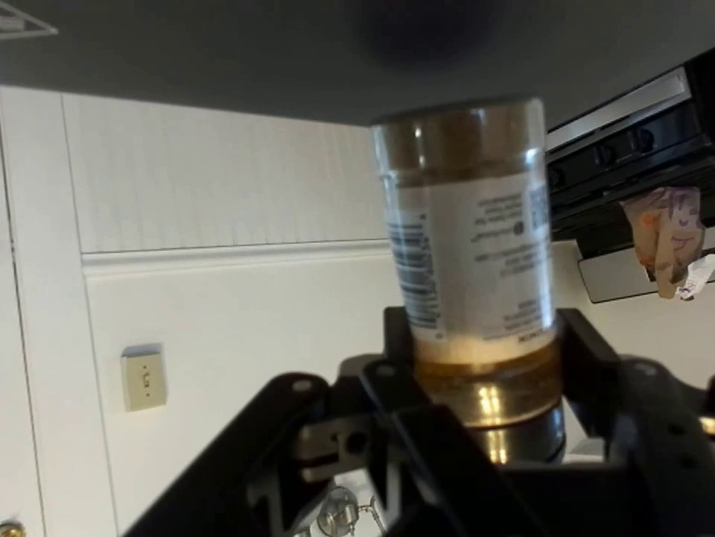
### Which one is closer up, point (681, 350) or point (98, 183)? Tell me briefly.
Point (98, 183).

### Estimate how far from the lens point (119, 285) is. Tell me briefly.
1.23 metres.

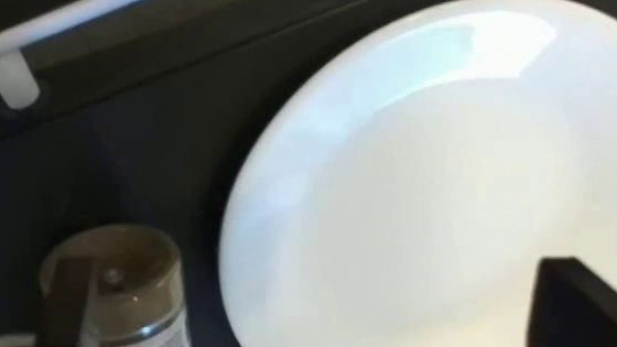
### Which one is closer up, point (73, 261) or point (521, 324)? Tell me briefly.
Point (73, 261).

### Estimate how far from the lens point (292, 278) is. Tell me briefly.
0.29 metres.

